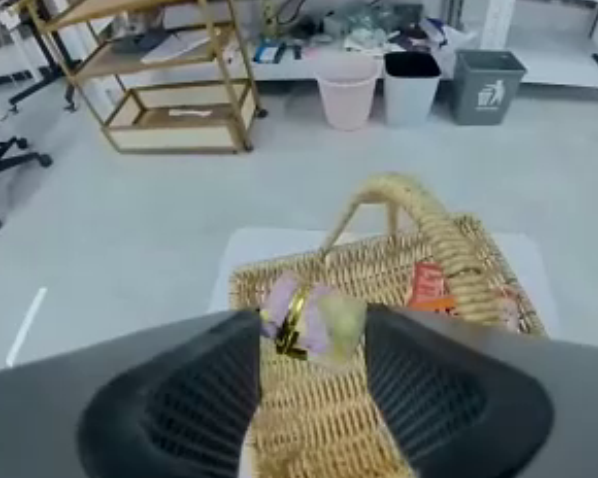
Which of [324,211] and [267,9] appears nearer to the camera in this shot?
[324,211]

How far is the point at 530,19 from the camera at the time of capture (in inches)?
48.91

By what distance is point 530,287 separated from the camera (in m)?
0.406

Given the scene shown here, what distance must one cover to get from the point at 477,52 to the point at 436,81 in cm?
26.0

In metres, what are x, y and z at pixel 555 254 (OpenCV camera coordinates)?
(0.820, 0.096, 0.853)

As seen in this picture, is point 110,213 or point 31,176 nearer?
point 110,213

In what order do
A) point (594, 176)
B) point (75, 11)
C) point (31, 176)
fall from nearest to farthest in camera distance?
point (75, 11)
point (594, 176)
point (31, 176)

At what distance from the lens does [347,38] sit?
1.212 m

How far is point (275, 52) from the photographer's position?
1245 mm

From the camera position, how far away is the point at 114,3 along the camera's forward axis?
0.690 meters

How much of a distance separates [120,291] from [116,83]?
44.97 inches

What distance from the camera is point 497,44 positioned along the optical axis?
958 millimetres

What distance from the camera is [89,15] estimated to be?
68.4 cm

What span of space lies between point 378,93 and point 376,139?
0.334 meters

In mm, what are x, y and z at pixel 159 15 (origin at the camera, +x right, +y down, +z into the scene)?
(-776, -1155, 1290)

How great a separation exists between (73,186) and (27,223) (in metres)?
0.263

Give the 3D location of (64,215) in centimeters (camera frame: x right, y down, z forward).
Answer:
(-97.8, -4.9, 114.3)

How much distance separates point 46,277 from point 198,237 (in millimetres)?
616

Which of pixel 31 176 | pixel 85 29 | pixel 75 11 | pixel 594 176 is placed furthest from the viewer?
pixel 31 176

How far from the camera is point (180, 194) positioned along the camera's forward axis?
114.3 cm

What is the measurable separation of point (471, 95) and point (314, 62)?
0.685m

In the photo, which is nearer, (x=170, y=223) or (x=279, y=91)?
(x=170, y=223)

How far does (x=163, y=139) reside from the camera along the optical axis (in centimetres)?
118.0
